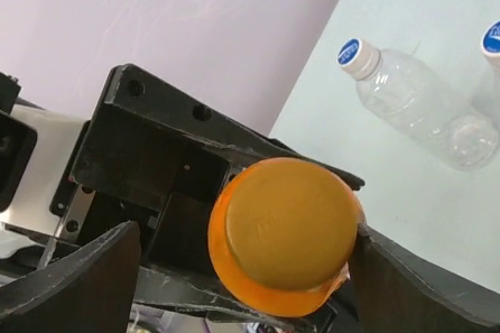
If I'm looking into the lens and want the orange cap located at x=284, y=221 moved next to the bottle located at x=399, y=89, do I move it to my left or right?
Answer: left
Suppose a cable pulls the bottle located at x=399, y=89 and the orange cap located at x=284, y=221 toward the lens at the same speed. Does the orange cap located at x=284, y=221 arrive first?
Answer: yes
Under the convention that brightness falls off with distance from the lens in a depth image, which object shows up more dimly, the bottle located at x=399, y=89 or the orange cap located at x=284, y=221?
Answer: the bottle
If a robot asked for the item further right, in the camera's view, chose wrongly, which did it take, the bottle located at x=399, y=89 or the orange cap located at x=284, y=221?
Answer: the orange cap
